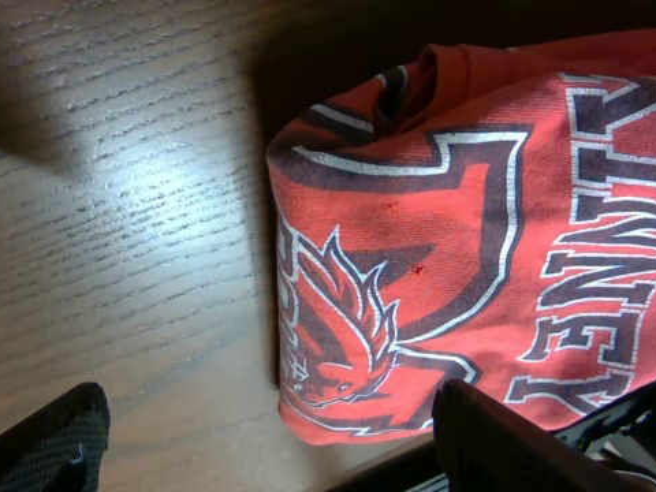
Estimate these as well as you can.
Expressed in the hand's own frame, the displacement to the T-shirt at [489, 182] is 0.06 m to the right, 0.04 m up and 0.04 m forward.
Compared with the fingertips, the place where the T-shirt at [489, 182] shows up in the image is higher.
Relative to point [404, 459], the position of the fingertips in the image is higher.
